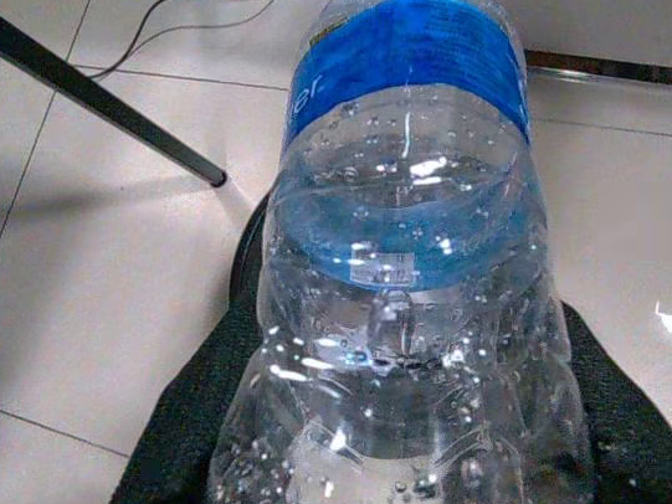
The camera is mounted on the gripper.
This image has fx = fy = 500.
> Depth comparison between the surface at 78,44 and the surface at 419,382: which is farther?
It would be the surface at 78,44.
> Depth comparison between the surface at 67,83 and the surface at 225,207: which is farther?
It would be the surface at 225,207.
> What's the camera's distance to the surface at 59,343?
Looks like 807 mm.
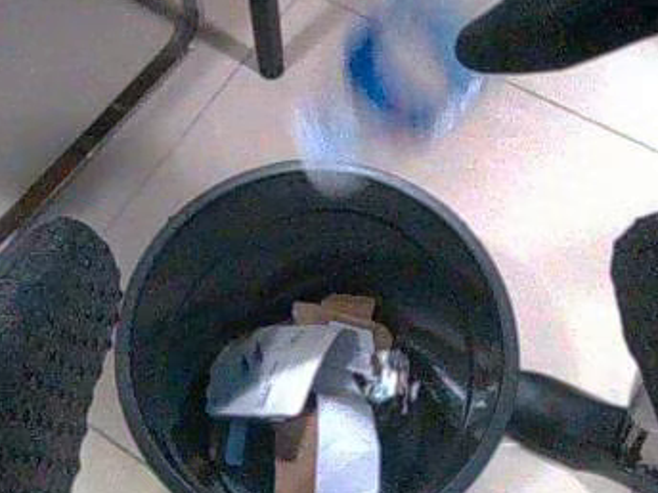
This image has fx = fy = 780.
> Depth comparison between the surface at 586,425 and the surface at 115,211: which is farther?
It would be the surface at 115,211.
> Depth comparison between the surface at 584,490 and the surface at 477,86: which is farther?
It would be the surface at 584,490.
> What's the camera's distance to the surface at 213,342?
Looks like 695 mm.
